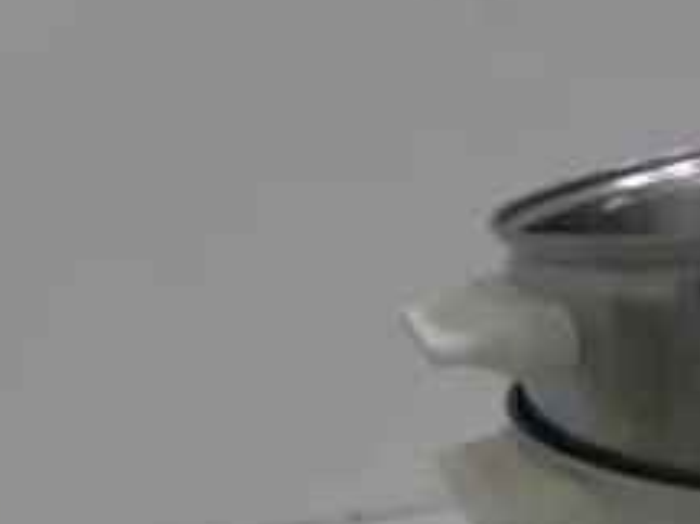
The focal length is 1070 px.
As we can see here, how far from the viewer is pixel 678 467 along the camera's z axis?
0.331 metres

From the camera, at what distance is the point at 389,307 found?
71.3cm

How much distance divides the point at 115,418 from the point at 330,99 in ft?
0.817

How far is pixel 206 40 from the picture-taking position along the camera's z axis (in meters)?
0.679

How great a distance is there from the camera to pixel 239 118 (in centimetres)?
68.7

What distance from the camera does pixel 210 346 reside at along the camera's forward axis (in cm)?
70.5

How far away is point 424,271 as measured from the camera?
71.2cm

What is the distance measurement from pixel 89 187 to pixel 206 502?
0.227 metres

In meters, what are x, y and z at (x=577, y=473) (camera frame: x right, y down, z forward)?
(0.071, 0.069, 0.362)

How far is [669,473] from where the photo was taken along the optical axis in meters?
0.332

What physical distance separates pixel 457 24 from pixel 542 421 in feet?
1.195

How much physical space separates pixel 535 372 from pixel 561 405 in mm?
19

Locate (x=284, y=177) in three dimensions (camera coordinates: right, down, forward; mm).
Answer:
(-44, -53, 695)

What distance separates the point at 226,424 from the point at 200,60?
237 mm

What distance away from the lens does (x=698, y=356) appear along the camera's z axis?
31.6 centimetres

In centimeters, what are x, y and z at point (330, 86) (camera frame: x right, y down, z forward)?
(-1.6, -10.8, 69.0)

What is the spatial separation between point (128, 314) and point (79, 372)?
52 mm

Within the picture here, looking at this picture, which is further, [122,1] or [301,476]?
[301,476]

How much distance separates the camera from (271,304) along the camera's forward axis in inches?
27.77
